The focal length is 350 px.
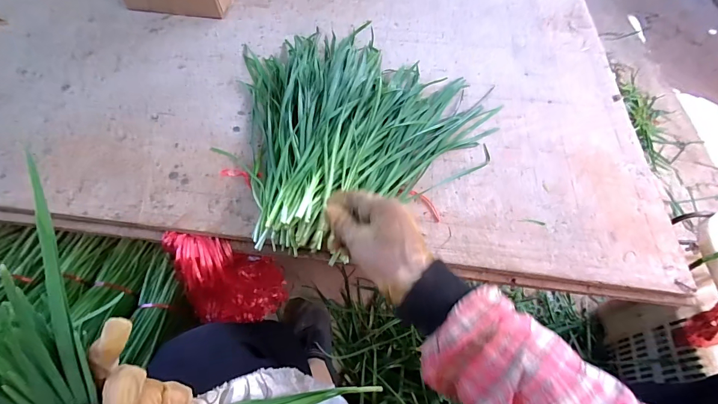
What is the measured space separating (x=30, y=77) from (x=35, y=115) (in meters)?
0.11

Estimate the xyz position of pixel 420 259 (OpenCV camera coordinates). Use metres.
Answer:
(0.049, 0.046, 0.277)

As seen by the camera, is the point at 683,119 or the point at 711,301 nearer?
the point at 711,301

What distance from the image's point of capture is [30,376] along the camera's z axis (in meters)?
0.22

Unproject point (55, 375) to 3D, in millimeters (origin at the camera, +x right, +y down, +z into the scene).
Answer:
(-192, 110, 220)

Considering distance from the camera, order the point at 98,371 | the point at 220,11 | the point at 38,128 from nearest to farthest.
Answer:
the point at 98,371 < the point at 38,128 < the point at 220,11

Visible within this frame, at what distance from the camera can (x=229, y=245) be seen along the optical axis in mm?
460

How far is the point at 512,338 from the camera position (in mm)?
243

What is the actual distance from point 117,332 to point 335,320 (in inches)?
22.99

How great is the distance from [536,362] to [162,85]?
2.242 feet

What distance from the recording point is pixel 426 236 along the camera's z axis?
44.7 centimetres

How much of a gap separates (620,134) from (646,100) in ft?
2.67

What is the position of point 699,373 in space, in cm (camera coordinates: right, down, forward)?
(48.6, 24.5, 49.6)

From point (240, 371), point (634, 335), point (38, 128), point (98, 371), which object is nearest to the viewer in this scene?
point (98, 371)

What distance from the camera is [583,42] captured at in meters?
0.66

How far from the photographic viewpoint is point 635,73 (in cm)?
120.0

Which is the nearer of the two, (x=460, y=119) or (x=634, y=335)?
(x=460, y=119)

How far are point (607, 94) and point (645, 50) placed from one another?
1.04 meters

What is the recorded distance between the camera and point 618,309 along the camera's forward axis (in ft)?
2.34

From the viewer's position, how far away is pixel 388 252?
0.28 meters

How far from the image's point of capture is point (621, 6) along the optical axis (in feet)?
4.72

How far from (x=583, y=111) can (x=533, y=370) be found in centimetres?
49.0

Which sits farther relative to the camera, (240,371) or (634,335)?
(634,335)
